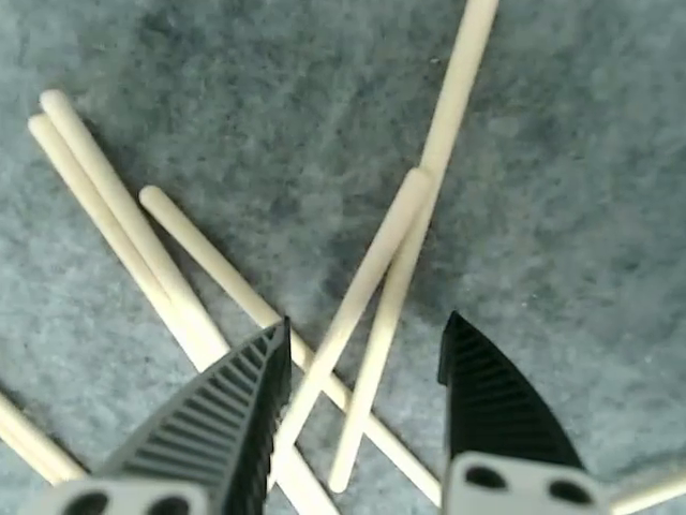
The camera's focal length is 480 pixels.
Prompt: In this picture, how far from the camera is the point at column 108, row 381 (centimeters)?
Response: ~16.1 cm

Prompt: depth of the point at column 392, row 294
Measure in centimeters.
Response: ~13.8 cm

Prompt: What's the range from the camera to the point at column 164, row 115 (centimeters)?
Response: ~13.1 cm

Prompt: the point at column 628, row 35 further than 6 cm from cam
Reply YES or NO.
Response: YES

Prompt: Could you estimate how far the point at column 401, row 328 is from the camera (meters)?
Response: ~0.144 m

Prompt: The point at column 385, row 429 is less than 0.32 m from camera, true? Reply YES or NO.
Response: YES

